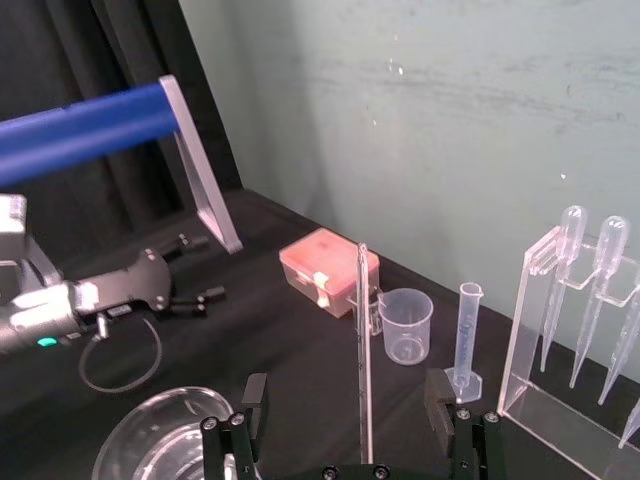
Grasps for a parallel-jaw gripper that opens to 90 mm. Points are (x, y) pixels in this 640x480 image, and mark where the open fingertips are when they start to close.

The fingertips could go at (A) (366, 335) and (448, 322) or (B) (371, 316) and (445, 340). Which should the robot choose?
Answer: A

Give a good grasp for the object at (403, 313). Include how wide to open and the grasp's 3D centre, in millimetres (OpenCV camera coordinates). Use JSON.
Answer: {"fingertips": [[375, 329], [437, 321]], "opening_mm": 67, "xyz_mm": [89, 86, 427]}

